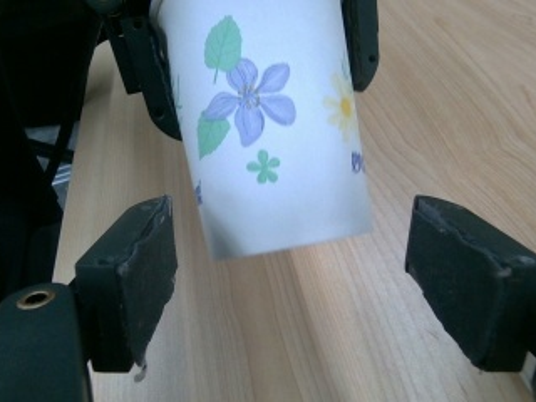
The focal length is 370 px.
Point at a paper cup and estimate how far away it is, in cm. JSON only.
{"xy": [257, 54], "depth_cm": 9.6}
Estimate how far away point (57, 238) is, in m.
0.328
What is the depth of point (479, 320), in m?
0.069
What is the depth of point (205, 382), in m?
0.179
